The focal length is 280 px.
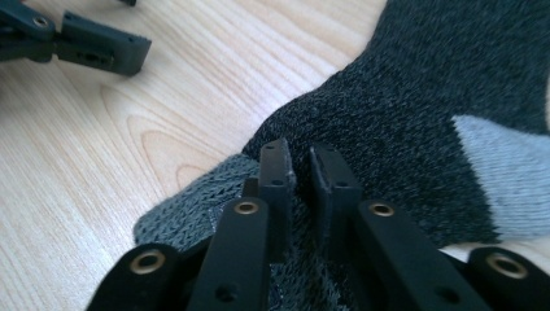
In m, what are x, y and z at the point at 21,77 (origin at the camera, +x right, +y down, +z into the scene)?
(-0.152, -0.047, 0.168)

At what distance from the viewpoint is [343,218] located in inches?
3.06

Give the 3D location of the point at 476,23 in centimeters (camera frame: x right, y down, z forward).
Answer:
(11.8, -7.6, 16.3)

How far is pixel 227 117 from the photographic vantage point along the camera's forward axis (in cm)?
14.8

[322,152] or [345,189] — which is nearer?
[345,189]

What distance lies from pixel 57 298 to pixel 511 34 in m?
0.259

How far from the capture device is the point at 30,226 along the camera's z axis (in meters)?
0.128

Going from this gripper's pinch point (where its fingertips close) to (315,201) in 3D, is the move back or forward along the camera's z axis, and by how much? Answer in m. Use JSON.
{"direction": "back", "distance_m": 0.022}

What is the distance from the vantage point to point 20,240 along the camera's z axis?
0.411ft

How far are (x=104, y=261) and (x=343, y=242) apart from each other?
102 millimetres

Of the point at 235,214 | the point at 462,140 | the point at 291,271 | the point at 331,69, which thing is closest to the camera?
the point at 235,214

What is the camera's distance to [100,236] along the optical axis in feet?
0.407

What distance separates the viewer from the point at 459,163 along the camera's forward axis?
0.365 feet

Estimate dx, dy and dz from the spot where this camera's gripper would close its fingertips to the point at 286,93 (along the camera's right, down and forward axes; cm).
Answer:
(-0.3, -4.0, 4.0)

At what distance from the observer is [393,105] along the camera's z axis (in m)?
0.131

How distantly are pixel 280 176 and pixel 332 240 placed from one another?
2.3 centimetres

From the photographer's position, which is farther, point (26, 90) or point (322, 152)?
point (26, 90)

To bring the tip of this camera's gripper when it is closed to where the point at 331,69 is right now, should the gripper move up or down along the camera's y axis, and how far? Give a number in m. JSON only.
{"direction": "up", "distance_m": 0.055}

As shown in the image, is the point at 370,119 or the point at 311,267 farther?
the point at 370,119

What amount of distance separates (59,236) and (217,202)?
0.082 meters

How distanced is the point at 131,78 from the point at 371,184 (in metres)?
0.144

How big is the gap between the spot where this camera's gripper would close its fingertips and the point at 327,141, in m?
0.019

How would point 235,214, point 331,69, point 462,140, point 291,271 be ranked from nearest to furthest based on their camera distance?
1. point 235,214
2. point 291,271
3. point 462,140
4. point 331,69

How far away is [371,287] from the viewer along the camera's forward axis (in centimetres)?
6.3

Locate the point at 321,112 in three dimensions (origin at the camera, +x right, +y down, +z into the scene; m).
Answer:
(0.020, -0.019, 0.123)

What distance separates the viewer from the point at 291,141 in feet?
0.380

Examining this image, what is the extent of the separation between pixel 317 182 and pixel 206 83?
100 mm
